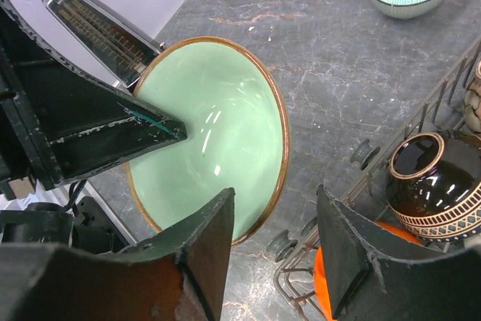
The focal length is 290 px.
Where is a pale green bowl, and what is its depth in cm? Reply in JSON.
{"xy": [208, 83], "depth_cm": 18.5}
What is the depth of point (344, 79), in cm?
40.6
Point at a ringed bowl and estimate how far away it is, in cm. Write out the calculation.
Position in the image: (451, 180)
Edge pixels: (450, 130), (450, 241)
Apparent size = 241 - 130 = 111 px
Real size ~ 9.6 cm
Depth = focal length * real size / apparent size = 290 * 9.6 / 111 = 25.1 cm
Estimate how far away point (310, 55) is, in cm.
43.7
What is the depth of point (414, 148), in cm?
26.6
